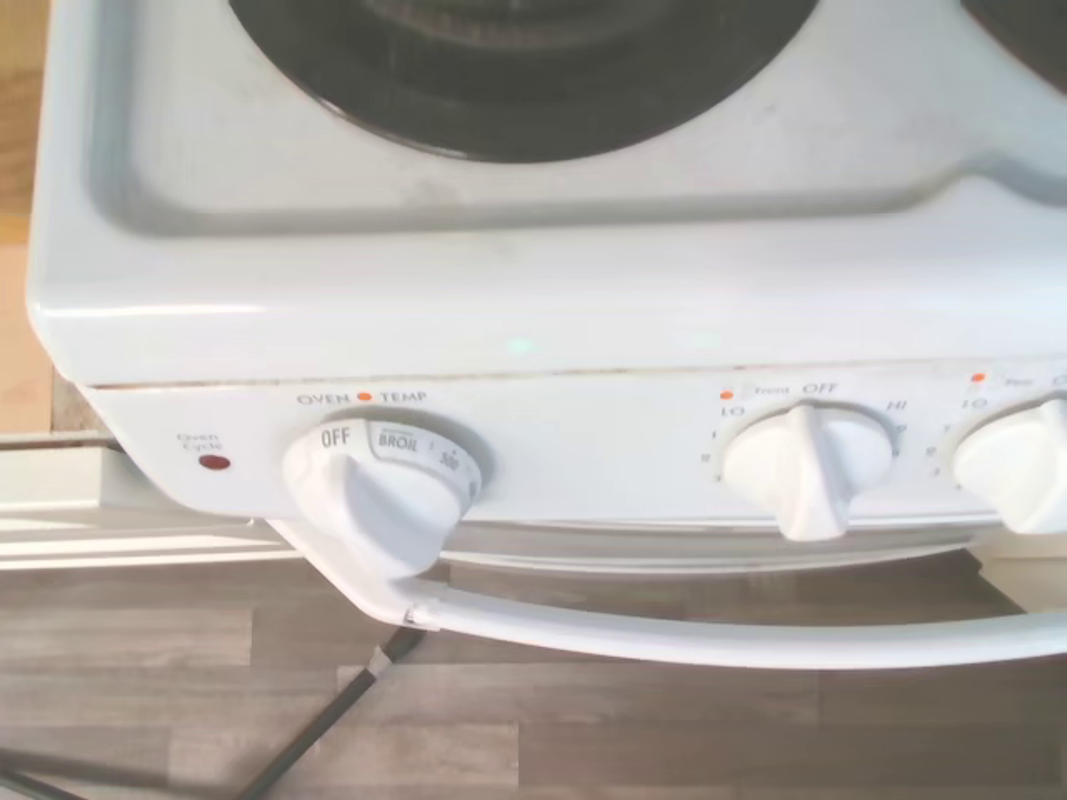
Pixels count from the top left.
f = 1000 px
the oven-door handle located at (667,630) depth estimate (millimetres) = 391
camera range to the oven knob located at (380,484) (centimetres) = 30.0
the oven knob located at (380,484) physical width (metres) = 0.057
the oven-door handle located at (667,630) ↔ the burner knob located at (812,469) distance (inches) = 5.1
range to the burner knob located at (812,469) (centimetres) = 28.7
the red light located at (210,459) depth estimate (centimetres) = 32.0
